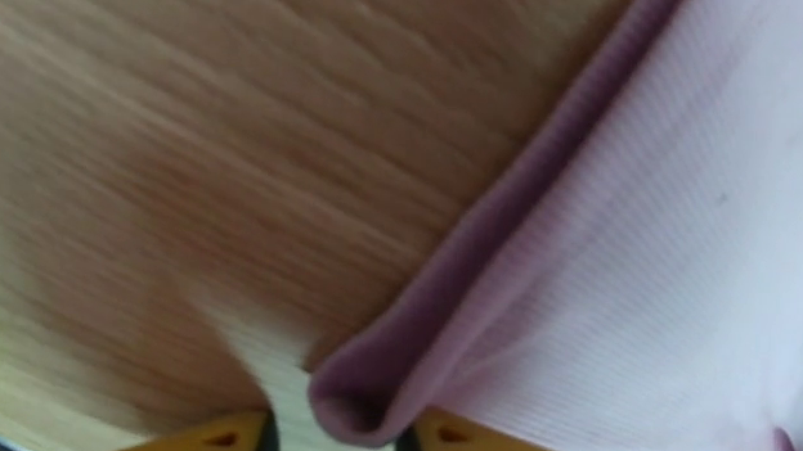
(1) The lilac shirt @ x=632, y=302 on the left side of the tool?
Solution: No
